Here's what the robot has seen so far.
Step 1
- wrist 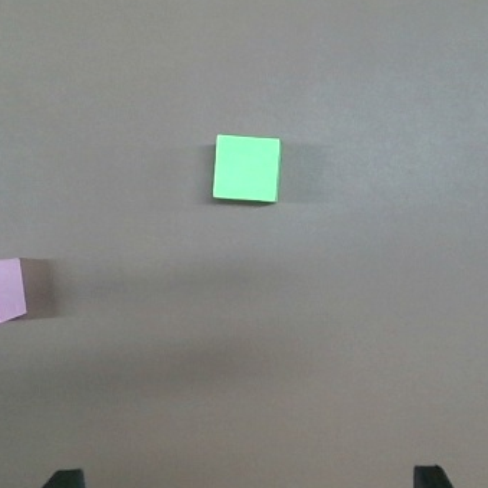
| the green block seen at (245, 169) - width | 6.4 centimetres |
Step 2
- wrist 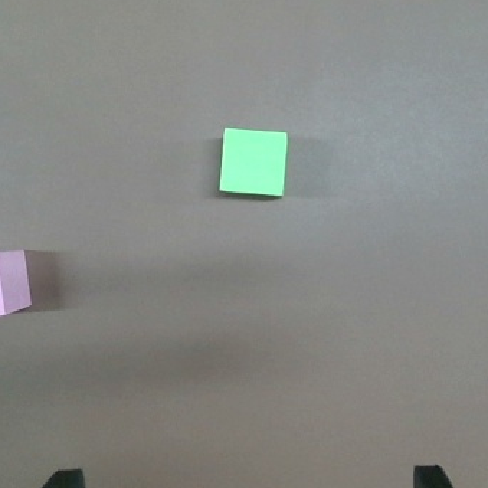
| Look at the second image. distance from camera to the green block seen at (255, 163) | 53.7 centimetres |
